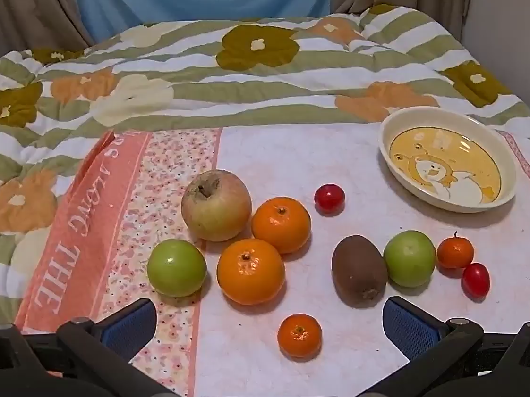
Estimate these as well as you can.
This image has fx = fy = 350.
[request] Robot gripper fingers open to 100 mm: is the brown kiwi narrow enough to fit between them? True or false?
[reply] True.
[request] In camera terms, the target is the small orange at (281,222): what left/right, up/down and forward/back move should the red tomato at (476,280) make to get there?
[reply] 194 mm to the left, 57 mm up, 37 mm forward.
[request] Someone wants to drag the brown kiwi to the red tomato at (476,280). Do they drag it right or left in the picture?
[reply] Right.
